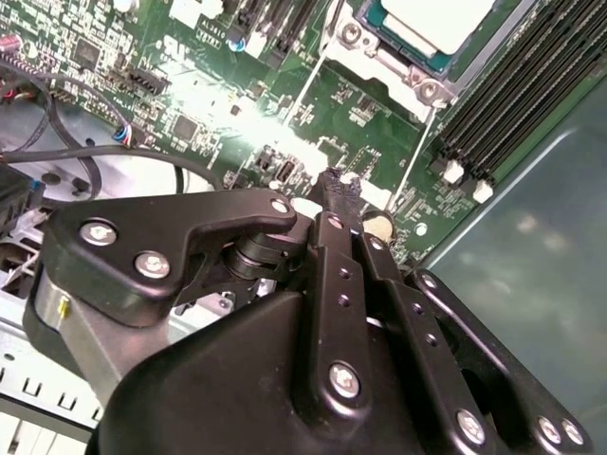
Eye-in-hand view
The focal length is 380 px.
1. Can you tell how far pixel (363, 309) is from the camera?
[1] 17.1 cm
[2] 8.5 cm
2
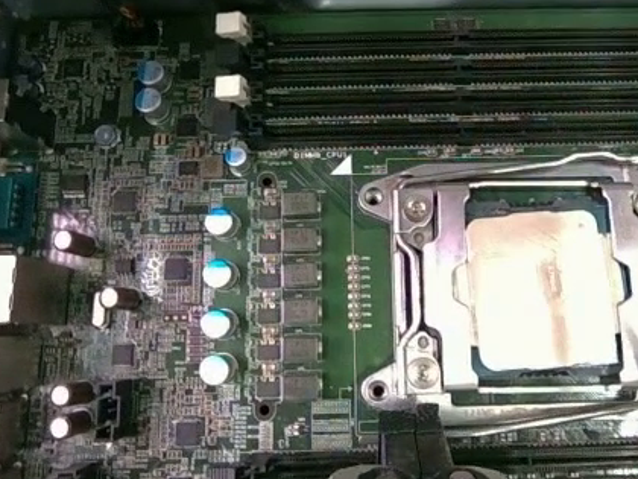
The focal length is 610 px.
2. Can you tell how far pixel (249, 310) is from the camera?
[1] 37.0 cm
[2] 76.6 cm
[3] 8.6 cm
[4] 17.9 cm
4
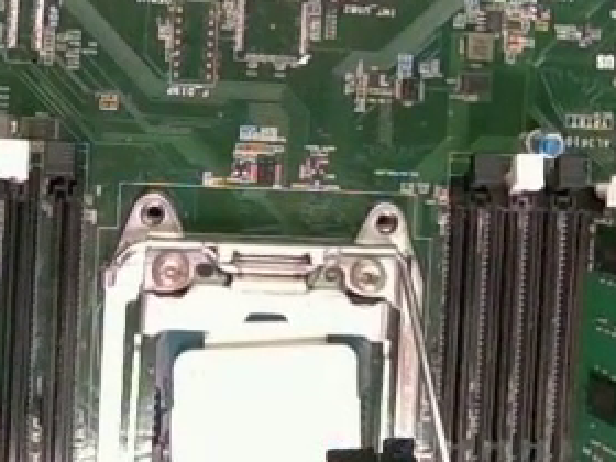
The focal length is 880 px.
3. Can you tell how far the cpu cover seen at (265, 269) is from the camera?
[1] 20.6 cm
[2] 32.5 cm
1
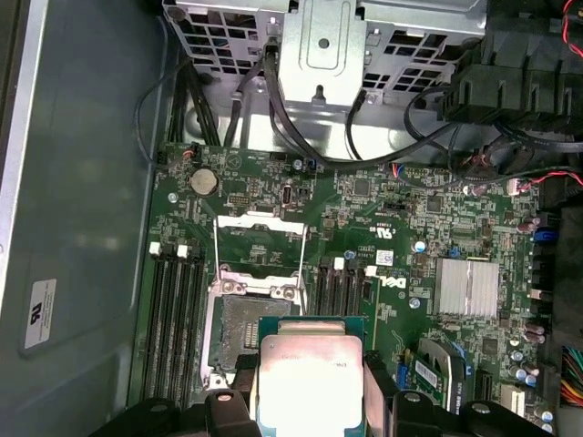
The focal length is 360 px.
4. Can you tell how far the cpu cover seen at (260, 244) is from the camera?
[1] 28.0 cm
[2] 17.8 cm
1
